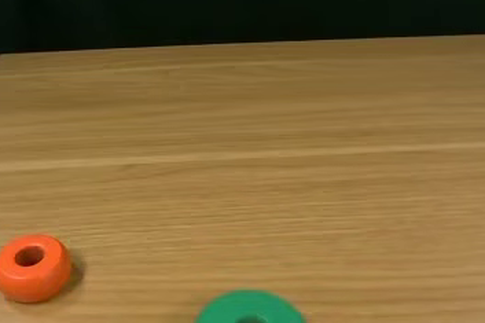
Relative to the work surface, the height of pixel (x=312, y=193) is 0 mm.
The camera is 227 mm above the work surface.
